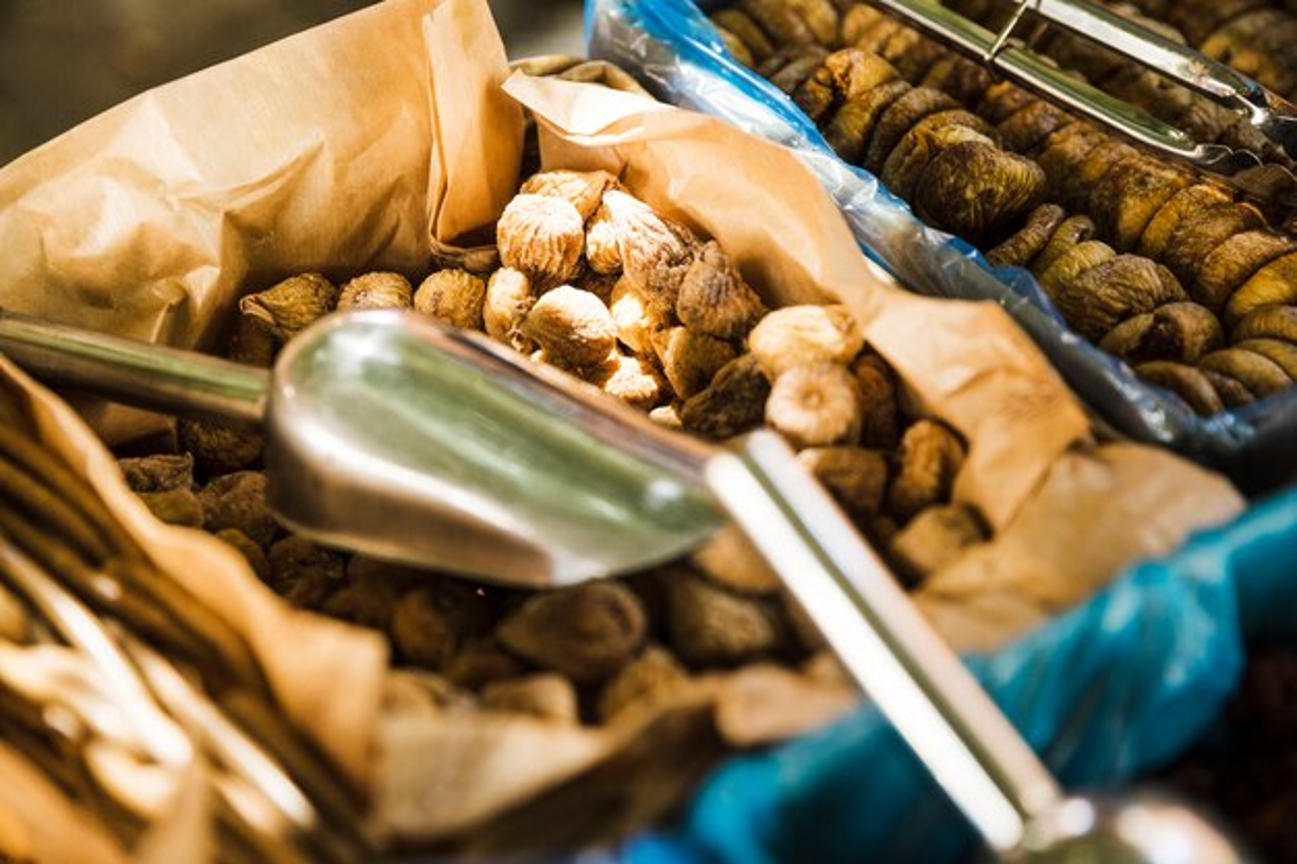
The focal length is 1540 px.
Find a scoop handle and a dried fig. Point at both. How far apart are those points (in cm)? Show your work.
Scoop handle: at (885, 639), depth ≈ 32.5 cm
Dried fig: at (577, 630), depth ≈ 37.6 cm
Gap across the image ≈ 6.8 cm
Depth gap = 37.6 - 32.5 = 5.1 cm
Distance = sqrt(gap across the image^2 + depth gap^2) = sqrt(6.8^2 + 5.1^2) = 8.5 cm
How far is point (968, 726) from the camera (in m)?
0.314
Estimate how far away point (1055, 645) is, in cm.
34.0
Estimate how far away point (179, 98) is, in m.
0.490
